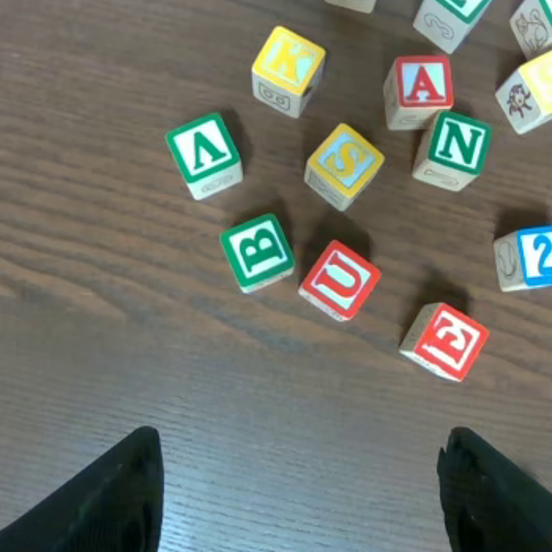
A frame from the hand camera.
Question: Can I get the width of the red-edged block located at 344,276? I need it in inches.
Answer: About 1.2 in.

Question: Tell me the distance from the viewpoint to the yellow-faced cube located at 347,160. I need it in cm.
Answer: Looks like 26.3 cm.

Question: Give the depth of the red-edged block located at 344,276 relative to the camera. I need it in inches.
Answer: I'd estimate 10.1 in.

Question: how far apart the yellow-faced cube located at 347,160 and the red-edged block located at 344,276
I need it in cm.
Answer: 6.0 cm

